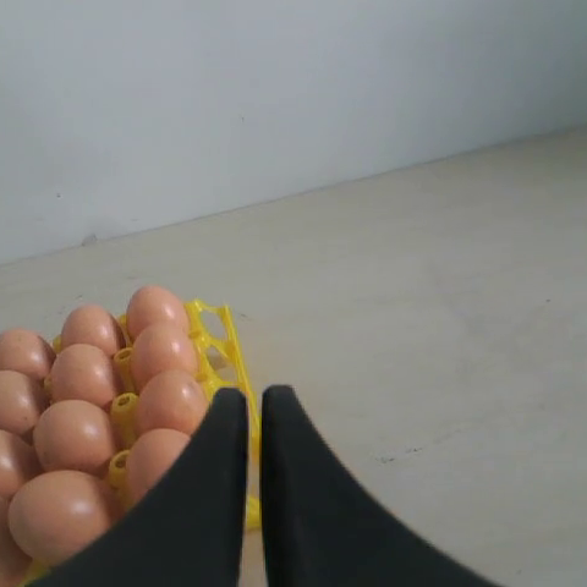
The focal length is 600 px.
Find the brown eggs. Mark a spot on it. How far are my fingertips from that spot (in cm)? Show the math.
Where the fingertips would meet: at (254, 427), depth ≈ 12.0 cm
Brown eggs: at (77, 433), depth ≈ 33.1 cm
Ahead = object depth - fingertip depth = 33.1 - 12.0 = 21.1 cm
Right of the fingertips ≈ -9.8 cm
Down from the fingertips ≈ 5.9 cm
Distance = √(ahead² + right² + down²) = √(21.1² + (-9.8)² + 5.9²) = 24.0 cm
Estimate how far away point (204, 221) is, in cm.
68.3
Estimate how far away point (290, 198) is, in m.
0.684
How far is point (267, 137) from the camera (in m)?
0.641
